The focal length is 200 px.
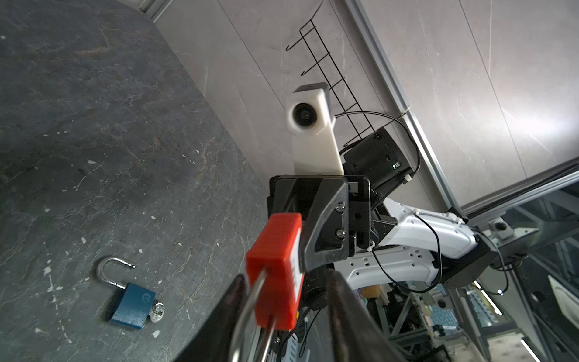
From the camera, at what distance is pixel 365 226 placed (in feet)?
0.63

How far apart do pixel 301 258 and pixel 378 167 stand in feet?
0.54

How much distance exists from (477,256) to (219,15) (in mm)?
812

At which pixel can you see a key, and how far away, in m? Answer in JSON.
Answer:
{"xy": [157, 310], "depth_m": 0.269}

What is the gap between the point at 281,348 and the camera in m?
0.41

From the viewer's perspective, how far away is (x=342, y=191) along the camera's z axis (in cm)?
16.8

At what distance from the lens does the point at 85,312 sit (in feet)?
0.70

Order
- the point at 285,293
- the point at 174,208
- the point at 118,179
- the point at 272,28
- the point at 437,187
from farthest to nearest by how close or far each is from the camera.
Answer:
the point at 437,187, the point at 272,28, the point at 174,208, the point at 118,179, the point at 285,293

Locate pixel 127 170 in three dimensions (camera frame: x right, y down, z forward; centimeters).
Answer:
(-25.0, -1.6, 31.4)

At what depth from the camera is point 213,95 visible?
661mm

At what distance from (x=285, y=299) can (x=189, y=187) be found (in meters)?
0.37

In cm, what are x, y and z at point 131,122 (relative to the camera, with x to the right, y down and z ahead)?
(-28.0, -9.8, 35.6)

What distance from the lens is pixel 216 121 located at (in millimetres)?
605

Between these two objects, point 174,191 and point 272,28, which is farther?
point 272,28

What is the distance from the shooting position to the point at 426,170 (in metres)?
0.63

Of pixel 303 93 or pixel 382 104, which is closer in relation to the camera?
pixel 303 93

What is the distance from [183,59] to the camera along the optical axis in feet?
2.07

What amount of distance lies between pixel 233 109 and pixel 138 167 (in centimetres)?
39.8
